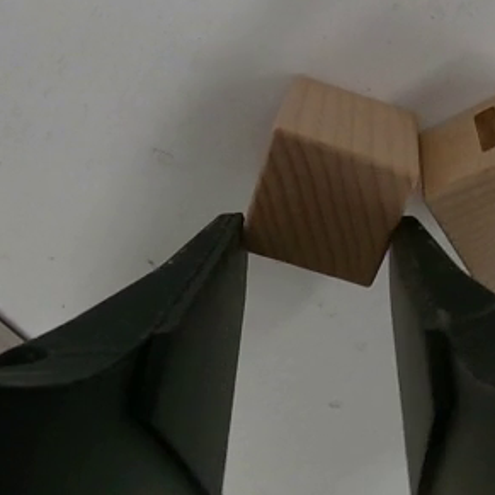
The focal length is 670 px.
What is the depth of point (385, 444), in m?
0.202
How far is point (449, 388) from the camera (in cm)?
6.8
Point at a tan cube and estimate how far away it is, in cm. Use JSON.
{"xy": [339, 181], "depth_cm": 12.7}
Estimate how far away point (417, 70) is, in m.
0.148
